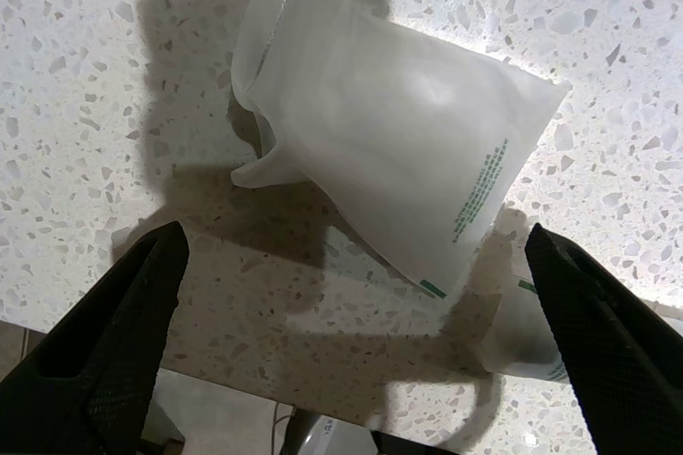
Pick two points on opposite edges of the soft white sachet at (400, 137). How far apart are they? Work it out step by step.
Physical span ≈ 8.2 cm
Endpoints: (235, 49), (506, 194)
Span in pixels = sqrt((506 - 235)^2 + (194 - 49)^2) = 307 px
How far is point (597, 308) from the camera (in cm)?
8.9
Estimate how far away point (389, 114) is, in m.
0.113
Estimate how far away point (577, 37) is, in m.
0.126
